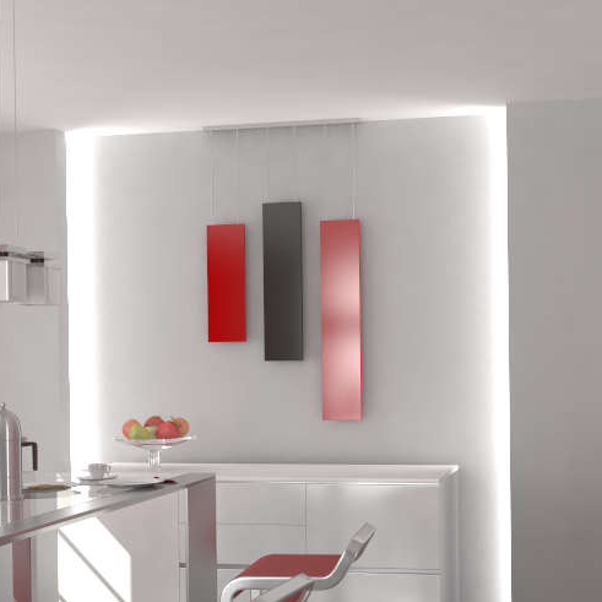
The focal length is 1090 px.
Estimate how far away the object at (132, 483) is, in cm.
351.6
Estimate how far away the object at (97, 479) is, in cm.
369.2
